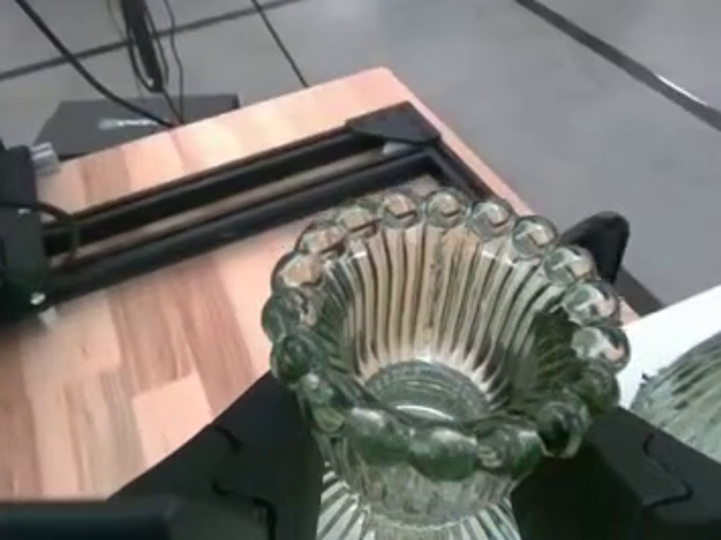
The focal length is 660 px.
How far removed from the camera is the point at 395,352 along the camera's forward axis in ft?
0.32

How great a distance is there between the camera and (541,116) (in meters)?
2.06

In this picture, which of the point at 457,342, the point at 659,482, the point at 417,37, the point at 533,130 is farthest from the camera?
the point at 417,37

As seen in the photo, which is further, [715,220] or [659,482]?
[715,220]

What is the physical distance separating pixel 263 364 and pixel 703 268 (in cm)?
145.4

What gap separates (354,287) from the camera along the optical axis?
0.09 metres

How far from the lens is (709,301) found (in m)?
0.23

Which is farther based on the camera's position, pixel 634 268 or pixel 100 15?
pixel 100 15

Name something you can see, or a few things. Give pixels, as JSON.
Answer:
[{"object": "pale green glass holder", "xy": [431, 378]}]

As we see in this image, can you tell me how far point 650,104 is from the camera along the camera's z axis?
2.07 metres

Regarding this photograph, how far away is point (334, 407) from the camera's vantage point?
73 millimetres

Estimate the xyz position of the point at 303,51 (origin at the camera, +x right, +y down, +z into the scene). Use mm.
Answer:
(-213, -814, 2449)

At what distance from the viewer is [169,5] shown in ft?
9.25

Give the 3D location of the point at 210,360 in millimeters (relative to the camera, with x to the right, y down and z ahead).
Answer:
(-97, 58, 427)

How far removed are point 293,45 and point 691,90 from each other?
4.580 feet

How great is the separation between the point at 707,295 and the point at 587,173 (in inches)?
68.06

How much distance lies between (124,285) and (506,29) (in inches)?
90.82

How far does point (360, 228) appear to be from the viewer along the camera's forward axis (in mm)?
89
